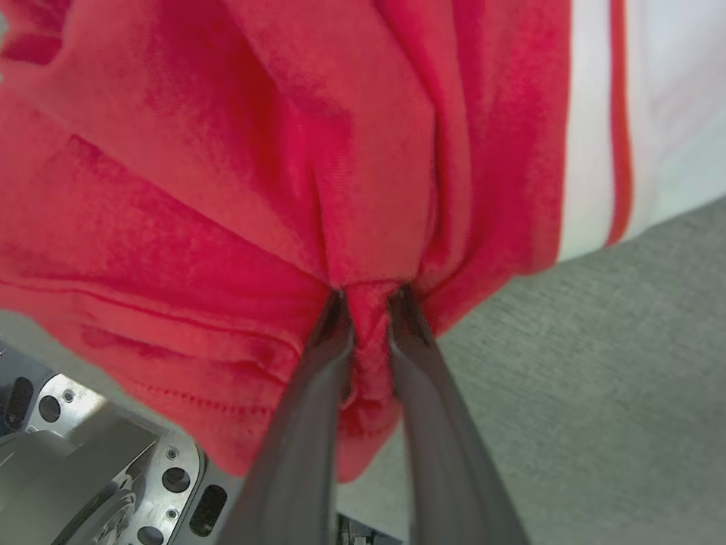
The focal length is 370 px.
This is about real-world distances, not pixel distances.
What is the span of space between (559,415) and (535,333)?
0.086ft

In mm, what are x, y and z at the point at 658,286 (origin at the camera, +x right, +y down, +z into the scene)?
(81, 4, 98)

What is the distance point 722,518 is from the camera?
0.11 metres

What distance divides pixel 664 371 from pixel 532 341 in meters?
0.04

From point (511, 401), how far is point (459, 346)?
0.075 ft

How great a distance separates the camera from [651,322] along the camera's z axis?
10.0 cm

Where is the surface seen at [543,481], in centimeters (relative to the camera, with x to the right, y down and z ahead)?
(5.6, 6.5, 11.3)

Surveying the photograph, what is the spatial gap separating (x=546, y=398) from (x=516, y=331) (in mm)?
22

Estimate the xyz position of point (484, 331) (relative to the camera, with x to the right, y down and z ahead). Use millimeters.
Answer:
(35, 17, 106)

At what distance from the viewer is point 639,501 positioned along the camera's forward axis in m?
0.11

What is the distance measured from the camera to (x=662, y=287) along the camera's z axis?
98 millimetres

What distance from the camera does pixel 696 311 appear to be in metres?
0.10

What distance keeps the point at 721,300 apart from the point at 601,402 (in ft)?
0.14

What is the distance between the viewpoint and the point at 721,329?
0.323ft

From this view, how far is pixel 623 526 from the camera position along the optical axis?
0.11 m

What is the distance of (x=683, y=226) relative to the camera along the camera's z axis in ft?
0.31

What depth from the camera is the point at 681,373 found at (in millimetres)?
102
